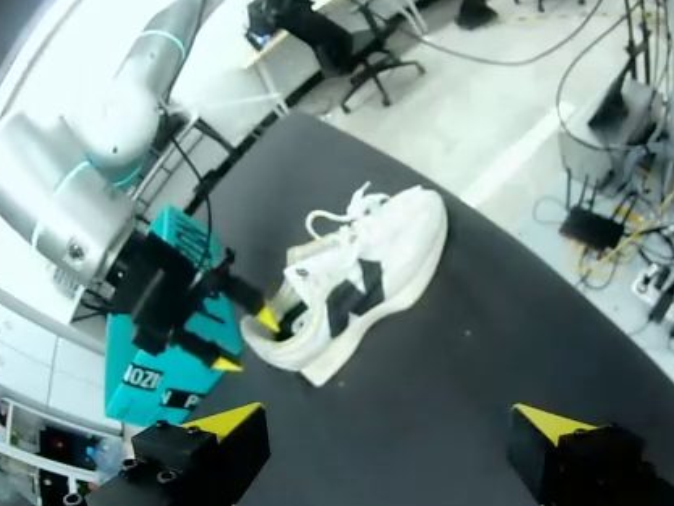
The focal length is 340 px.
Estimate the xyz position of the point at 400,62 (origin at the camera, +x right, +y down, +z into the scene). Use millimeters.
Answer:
(400, -1385, 2162)

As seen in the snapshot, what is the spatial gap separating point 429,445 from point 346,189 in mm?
429

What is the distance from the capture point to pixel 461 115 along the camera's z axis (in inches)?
66.27

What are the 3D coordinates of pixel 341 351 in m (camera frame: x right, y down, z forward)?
(0.004, 0.119, 0.402)

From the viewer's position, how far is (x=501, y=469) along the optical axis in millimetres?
240

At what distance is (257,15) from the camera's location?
2.350 meters

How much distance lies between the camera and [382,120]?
209.6 centimetres

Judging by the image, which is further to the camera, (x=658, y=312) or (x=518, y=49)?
(x=518, y=49)

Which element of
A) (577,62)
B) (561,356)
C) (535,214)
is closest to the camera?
(561,356)

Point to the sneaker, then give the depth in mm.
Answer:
(359, 274), 376 mm

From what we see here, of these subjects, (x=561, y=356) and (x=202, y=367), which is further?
(x=202, y=367)

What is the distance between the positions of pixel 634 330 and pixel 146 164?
3.182 metres

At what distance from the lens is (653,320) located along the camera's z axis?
0.598m

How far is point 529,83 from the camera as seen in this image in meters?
1.517

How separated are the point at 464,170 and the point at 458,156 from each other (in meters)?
0.115

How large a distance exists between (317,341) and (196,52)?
3116 mm

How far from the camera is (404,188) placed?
0.505 m

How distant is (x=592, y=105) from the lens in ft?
2.694
